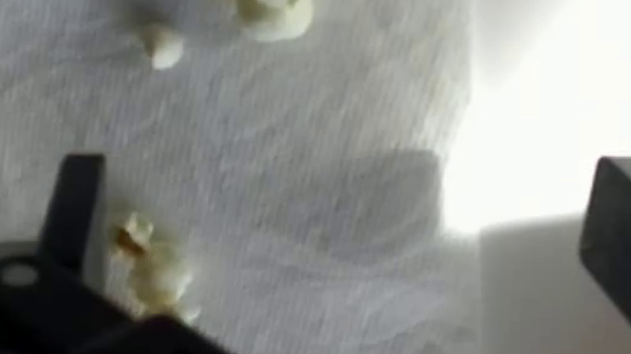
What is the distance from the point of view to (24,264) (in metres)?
0.114

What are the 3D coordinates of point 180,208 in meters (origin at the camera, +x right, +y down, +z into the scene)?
(-0.031, 0.007, 0.201)

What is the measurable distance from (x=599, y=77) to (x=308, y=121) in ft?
0.184

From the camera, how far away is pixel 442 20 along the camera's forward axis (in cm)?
17.7

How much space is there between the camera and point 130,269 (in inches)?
8.11

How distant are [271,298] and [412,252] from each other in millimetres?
34

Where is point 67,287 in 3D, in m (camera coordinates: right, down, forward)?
(-0.031, 0.014, 0.111)

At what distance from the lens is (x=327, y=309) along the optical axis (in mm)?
209

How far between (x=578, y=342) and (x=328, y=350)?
0.054m

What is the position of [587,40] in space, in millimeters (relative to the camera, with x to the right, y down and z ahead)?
(50, -26, 176)

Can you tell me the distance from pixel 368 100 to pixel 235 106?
0.028 metres

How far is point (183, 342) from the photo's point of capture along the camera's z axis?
0.095 metres

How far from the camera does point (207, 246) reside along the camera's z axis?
8.07 inches

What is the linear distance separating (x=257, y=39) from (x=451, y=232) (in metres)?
0.058

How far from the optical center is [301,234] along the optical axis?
0.658ft

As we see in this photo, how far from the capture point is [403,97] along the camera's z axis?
185 mm

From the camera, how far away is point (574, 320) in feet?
0.668
